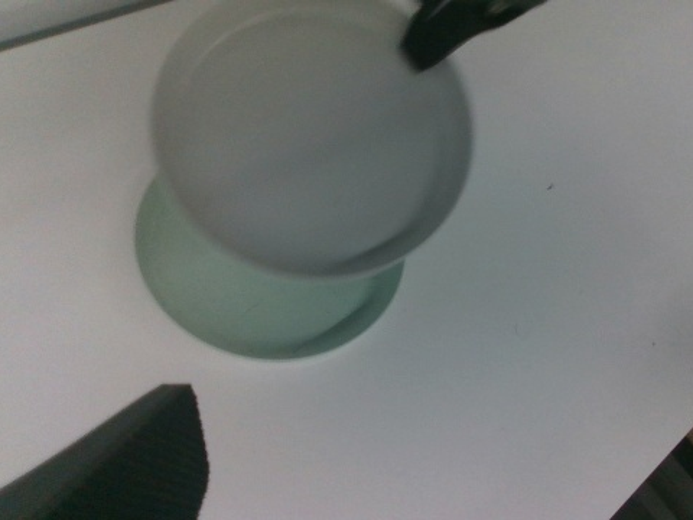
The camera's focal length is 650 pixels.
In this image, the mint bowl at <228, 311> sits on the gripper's left.
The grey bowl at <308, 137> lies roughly 30.3 cm from the fingertips.
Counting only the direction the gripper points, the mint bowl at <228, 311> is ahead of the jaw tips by 30.8 cm.
